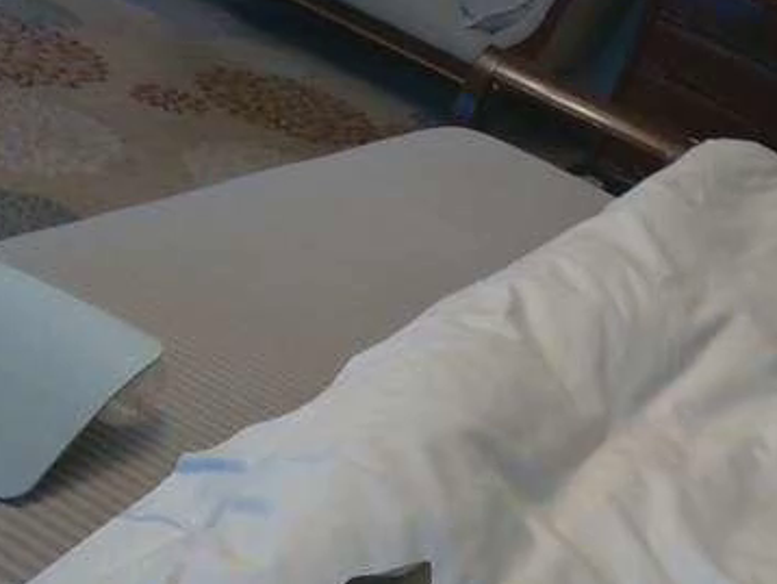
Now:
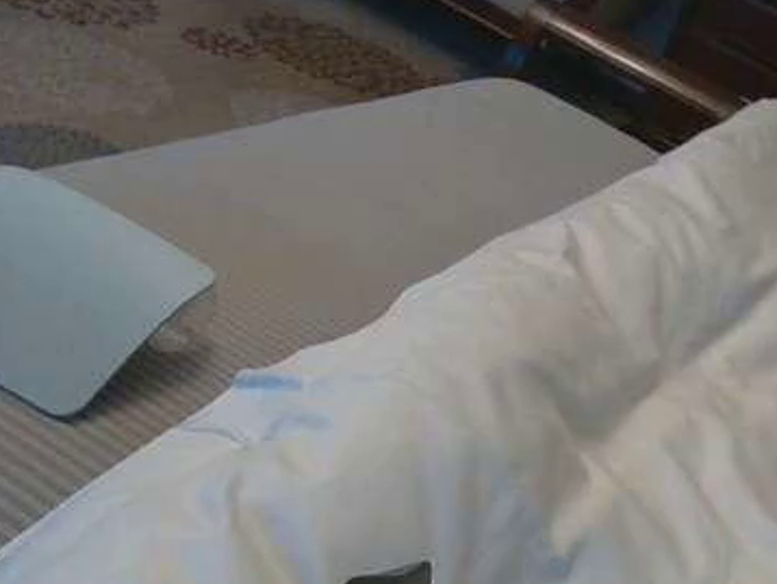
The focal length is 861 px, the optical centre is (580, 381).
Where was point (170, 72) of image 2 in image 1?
[121, 130]
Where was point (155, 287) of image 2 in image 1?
[102, 364]
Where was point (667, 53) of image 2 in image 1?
[615, 94]
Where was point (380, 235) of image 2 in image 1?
[333, 294]
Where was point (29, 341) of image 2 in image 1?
out of view
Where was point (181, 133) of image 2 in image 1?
[133, 191]
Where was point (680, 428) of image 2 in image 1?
[627, 482]
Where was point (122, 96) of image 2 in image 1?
[73, 157]
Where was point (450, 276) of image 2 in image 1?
[394, 345]
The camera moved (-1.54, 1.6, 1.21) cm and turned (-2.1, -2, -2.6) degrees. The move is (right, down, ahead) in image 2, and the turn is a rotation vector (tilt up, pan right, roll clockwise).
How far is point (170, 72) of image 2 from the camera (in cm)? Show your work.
Same point in image 1: (121, 130)
Lens distortion: small
Without the rotation = (121, 130) rotated by (2.1, 2, 2.6) degrees = (166, 80)
Shift in y = 80 - 72 = 8 px, too small to triangulate
Estimated depth ≈ 208.4 cm
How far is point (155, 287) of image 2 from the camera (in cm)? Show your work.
Same point in image 1: (102, 364)
Lens distortion: small
Without the rotation = (102, 364) rotated by (2.1, 2, 2.6) degrees = (142, 312)
Shift in y = 312 - 287 = 25 px
Pixels from centre = 312 - 381 = -69 px
Depth = (focal length * move down - pixels from centre * move ahead) / shift = (861 * 1.6 - (-69) * 1.21) / 25 = (1377.6 - (-83.49)) / 25 = 1461.09 / 25 = 58.4 cm
